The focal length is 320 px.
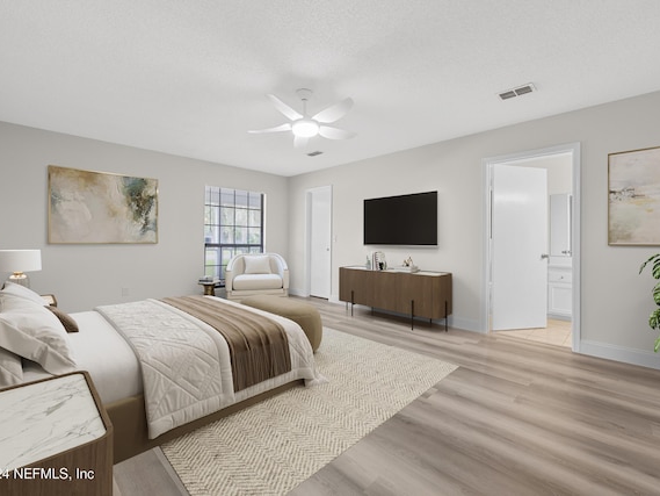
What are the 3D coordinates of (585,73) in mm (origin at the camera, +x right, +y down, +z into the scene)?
(2057, -1401, 2558)

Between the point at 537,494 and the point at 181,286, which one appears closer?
the point at 537,494

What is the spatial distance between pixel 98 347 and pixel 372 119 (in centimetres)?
320

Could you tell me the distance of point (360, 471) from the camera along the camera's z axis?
5.29ft

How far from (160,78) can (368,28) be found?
1.82m

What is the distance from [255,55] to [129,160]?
11.0 feet

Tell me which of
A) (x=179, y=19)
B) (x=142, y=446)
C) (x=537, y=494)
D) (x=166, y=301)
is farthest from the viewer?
(x=166, y=301)

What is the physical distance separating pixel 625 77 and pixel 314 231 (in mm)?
4870

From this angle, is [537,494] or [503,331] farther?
[503,331]

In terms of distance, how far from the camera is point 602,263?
10.2ft

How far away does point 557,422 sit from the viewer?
6.58 feet

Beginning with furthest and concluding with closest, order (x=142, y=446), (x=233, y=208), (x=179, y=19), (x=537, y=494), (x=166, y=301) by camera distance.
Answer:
(x=233, y=208) > (x=166, y=301) > (x=179, y=19) > (x=142, y=446) > (x=537, y=494)

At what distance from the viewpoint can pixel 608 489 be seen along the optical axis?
57.2 inches

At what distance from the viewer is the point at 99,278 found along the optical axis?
15.1 ft

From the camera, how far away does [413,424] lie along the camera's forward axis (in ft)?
6.57

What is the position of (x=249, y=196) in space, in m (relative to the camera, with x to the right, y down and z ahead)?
(-1.59, -1.02, 6.52)

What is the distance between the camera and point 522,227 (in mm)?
4123

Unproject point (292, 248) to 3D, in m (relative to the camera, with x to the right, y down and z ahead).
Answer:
(-0.76, 0.00, 6.81)

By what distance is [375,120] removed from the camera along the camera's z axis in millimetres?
3651

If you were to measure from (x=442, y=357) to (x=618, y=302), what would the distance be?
1743 millimetres

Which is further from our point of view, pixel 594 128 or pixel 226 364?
pixel 594 128

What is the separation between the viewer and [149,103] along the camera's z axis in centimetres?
332

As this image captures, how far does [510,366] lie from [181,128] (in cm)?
442
